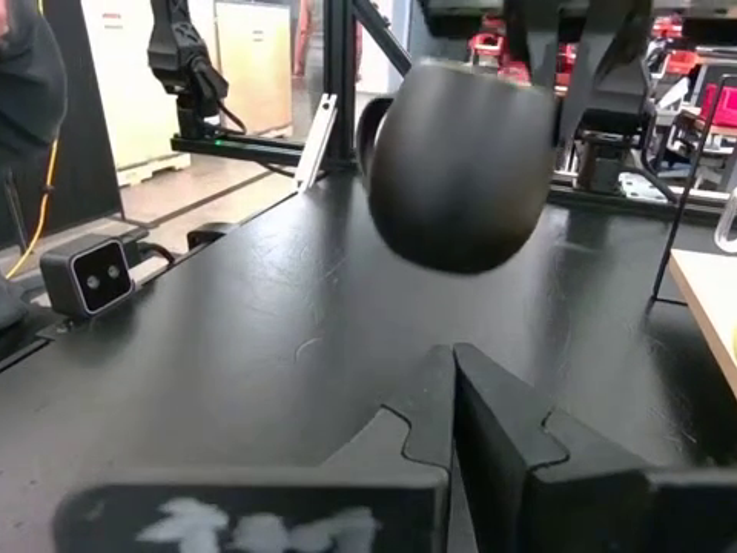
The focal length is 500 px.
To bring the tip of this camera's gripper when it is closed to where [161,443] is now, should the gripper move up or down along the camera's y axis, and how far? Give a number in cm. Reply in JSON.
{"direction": "down", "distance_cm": 6.4}

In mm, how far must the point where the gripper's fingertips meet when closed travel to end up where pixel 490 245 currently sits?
150

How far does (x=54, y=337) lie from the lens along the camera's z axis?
1.088 ft

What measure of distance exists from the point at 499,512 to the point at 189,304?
1.112 ft

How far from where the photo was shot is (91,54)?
2418 mm

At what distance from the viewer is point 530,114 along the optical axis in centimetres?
23.1

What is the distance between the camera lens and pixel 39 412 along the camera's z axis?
273 millimetres

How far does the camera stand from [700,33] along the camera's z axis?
10.24 inches

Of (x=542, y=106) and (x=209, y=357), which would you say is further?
(x=209, y=357)

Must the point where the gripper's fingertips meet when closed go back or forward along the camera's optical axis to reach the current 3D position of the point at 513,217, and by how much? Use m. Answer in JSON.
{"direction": "forward", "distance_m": 0.134}

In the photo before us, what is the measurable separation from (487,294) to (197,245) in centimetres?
27.5

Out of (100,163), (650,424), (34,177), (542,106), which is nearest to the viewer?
(542,106)

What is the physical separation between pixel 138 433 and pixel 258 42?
143.05 inches

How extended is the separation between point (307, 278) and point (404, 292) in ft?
0.262

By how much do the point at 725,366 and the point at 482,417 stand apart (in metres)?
0.256

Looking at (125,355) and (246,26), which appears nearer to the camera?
(125,355)

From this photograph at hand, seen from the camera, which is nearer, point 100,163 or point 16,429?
point 16,429

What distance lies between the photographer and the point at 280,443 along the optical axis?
25.7 centimetres

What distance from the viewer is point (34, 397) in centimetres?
28.4

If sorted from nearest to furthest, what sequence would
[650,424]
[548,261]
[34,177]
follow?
[650,424], [548,261], [34,177]

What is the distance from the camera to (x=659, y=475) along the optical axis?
34 mm

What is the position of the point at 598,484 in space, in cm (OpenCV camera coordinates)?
(1.9, 1.7, 3.9)

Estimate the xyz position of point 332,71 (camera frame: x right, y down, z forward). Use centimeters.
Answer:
(-4.5, -26.4, 65.2)

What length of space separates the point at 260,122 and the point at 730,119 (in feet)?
9.377

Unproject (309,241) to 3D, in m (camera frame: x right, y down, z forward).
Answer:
(-0.055, -0.033, 0.480)

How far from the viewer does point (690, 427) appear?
26.5 cm

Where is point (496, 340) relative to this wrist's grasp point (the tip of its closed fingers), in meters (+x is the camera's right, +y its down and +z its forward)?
(0.071, 0.025, 0.233)
